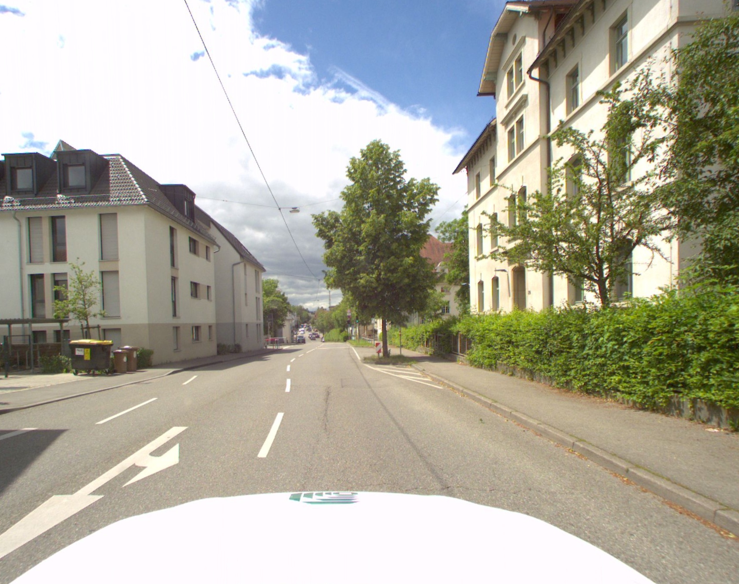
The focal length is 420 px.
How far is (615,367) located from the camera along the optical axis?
7999 millimetres

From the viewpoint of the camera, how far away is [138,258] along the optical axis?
19.8 meters

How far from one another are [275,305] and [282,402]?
5704cm

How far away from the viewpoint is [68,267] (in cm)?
1947

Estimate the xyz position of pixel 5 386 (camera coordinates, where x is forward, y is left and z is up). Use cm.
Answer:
(1114, 1090, -275)

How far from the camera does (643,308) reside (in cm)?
749

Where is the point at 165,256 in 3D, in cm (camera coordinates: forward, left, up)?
(2210, 1127, 190)

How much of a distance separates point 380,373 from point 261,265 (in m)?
32.8

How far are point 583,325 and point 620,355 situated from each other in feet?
4.50

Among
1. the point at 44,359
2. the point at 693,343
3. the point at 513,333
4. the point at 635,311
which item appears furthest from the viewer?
the point at 44,359

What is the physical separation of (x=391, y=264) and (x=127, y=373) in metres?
12.3

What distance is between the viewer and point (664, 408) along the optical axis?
22.7 ft

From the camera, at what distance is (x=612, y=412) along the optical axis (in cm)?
705

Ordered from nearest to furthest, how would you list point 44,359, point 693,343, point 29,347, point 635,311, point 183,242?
point 693,343 < point 635,311 < point 44,359 < point 29,347 < point 183,242

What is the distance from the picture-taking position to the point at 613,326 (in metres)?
8.12

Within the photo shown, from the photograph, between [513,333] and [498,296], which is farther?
[498,296]

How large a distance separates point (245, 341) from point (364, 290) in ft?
69.4

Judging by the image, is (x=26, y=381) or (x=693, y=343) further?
(x=26, y=381)

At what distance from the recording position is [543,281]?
781 inches

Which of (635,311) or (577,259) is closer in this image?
(635,311)

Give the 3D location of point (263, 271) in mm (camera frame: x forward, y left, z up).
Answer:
(46910, 12228, 2270)

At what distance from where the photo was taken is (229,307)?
120ft

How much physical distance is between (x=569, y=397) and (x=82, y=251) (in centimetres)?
2154
